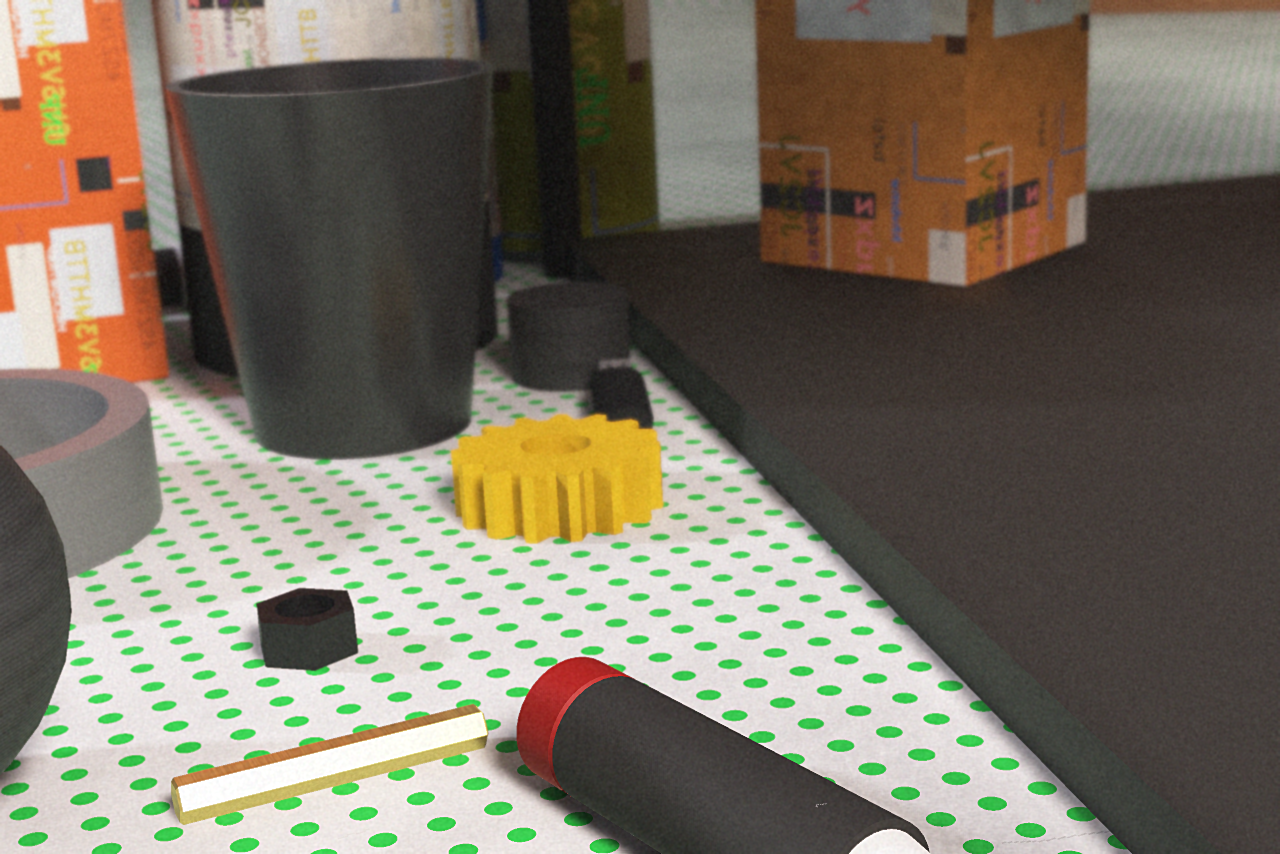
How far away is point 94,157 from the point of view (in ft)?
1.588

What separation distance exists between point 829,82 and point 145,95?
0.778 m

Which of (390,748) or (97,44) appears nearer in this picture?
(390,748)

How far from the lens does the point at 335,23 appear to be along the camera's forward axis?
470 millimetres

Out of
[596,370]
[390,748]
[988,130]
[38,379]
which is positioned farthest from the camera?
[988,130]

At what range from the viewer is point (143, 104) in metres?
1.147

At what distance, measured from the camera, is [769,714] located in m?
0.291

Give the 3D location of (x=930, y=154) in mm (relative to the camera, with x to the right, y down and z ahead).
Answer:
(80, -75, 509)

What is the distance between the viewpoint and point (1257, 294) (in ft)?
1.608

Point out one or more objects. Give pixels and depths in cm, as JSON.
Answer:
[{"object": "nut", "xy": [307, 628], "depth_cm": 31.2}]

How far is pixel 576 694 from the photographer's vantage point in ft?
0.853

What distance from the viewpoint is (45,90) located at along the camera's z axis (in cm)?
47.6

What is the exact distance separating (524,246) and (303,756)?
37.1cm

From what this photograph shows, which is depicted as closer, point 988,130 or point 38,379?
point 38,379

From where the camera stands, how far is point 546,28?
58.2 centimetres

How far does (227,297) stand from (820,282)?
0.588 ft

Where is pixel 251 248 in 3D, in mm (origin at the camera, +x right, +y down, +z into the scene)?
(-86, -40, 411)

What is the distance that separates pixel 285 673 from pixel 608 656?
0.181 feet
